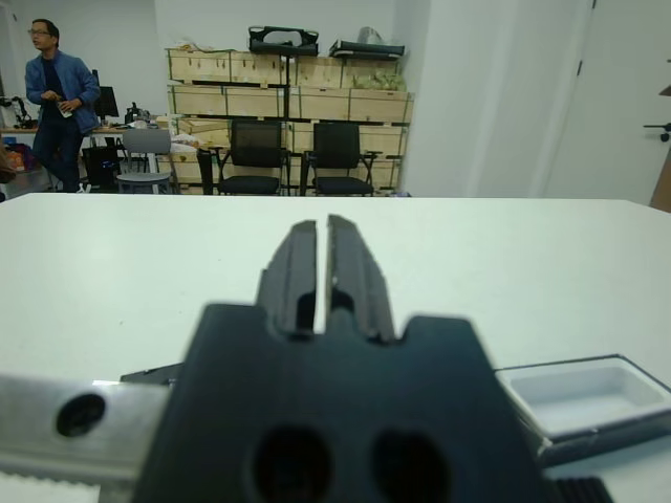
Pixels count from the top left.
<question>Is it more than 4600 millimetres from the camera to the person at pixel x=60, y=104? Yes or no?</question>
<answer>No.</answer>
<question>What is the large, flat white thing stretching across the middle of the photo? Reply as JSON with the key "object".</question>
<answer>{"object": "table"}</answer>
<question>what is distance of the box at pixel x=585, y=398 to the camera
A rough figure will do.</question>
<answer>195 millimetres.</answer>
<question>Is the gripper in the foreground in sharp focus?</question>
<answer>No, the gripper is blurry, especially the parts nearest the camera.</answer>
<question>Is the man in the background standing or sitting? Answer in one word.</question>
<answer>Standing</answer>
